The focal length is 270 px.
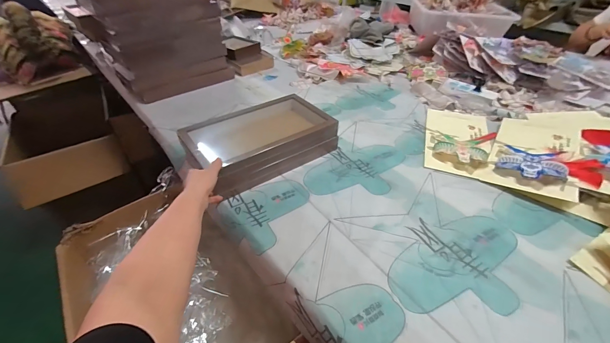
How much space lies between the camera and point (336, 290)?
1.483 feet

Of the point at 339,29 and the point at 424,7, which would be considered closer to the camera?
the point at 339,29

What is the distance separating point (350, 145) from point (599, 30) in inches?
60.20

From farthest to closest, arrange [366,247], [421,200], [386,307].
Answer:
[421,200] > [366,247] > [386,307]

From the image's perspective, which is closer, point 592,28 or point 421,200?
point 421,200

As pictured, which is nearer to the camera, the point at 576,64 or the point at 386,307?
the point at 386,307

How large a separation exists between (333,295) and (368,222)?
0.562 feet

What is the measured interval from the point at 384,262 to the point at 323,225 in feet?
0.440

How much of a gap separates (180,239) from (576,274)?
0.649 m

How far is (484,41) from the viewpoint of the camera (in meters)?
1.030

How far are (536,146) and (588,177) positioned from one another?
0.136 metres

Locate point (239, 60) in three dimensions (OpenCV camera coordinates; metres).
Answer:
(-0.283, -0.481, 1.174)

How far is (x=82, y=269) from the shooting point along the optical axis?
2.175 feet

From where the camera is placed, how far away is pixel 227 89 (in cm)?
106.6

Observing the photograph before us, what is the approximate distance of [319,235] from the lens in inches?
21.05

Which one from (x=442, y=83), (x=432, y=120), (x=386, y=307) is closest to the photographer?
(x=386, y=307)

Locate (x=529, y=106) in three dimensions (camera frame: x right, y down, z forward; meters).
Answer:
(0.760, -0.220, 0.916)

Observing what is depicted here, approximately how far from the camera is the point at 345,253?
0.505m

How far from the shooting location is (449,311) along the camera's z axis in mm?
424

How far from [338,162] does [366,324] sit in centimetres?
39.0

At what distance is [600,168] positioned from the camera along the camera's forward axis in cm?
60.6

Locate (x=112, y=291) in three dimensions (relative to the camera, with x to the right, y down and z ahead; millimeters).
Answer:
(-203, 126, 285)

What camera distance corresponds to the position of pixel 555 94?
3.230 ft
